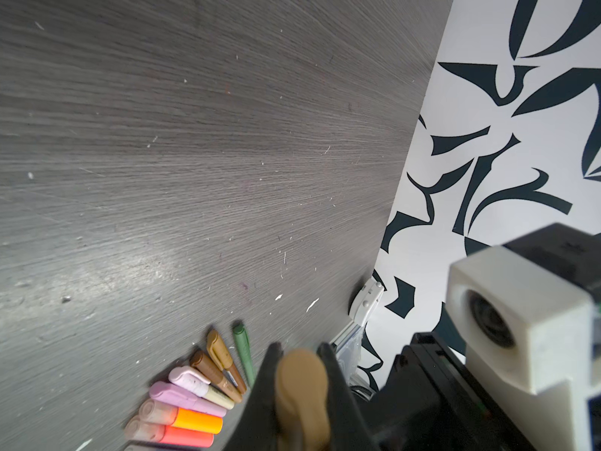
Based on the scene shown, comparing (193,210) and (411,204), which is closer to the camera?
(193,210)

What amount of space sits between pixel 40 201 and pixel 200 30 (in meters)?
0.13

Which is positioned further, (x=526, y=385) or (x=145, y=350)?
(x=145, y=350)

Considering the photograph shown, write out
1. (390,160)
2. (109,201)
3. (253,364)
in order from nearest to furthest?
(109,201)
(253,364)
(390,160)

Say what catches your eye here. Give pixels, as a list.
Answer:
- tan pen cap (302, 384)

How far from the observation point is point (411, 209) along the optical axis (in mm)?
643

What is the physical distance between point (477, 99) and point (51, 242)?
0.69 meters

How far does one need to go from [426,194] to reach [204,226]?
1.847 feet

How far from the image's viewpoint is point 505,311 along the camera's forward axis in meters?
0.07

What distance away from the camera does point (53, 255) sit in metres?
0.14

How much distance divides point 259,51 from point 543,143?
1.856 ft

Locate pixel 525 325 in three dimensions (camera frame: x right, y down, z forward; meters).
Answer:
(0.059, 0.024, 0.067)

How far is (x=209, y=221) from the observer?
0.696 feet

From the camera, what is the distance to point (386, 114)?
0.41 meters

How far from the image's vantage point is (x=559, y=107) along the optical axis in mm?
452

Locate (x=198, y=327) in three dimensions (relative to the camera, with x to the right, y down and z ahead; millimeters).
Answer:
(-99, 92, 247)

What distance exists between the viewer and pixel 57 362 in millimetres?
161

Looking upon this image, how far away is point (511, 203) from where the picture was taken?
0.52 meters
